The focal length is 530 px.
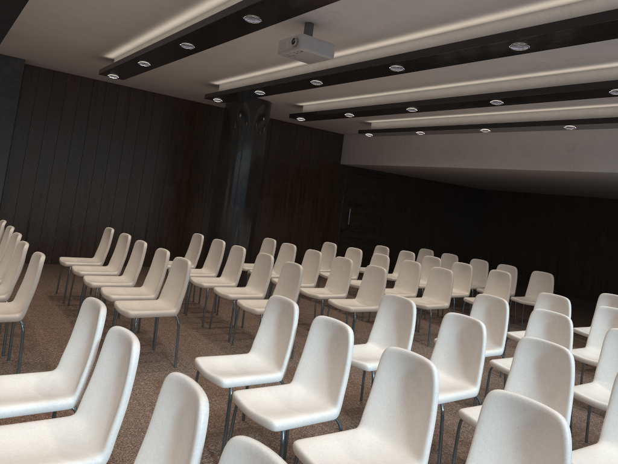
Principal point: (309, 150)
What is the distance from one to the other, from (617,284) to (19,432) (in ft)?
42.8

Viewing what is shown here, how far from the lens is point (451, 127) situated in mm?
8300

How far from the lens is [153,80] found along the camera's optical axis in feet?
28.0

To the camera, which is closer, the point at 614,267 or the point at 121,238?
the point at 121,238

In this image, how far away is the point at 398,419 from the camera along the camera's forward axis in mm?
2568

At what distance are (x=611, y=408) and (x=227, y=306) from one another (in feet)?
16.9

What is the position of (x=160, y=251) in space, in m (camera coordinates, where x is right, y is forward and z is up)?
(-1.51, 5.40, -1.04)

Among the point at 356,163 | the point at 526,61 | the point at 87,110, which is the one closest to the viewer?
the point at 526,61

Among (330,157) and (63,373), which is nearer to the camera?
(63,373)

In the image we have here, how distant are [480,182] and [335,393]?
10.3 meters

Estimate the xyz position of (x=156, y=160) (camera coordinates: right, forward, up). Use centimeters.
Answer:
(-281, 971, -19)

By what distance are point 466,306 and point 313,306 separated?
3.31 metres

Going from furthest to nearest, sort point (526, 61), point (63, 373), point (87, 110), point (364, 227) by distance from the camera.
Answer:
point (364, 227) → point (87, 110) → point (526, 61) → point (63, 373)

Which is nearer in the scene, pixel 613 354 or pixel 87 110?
pixel 613 354

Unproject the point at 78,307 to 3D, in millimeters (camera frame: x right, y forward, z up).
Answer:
(-2676, 6147, -1829)

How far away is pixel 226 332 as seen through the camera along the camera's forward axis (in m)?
5.88

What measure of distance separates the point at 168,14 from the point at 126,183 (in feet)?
16.8

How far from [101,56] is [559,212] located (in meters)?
11.5

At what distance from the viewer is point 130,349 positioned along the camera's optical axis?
226 centimetres

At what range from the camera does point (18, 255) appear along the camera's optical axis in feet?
15.5

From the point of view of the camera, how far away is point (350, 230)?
12.5m

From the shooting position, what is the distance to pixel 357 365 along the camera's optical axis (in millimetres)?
3799

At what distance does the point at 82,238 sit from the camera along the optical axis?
898 centimetres
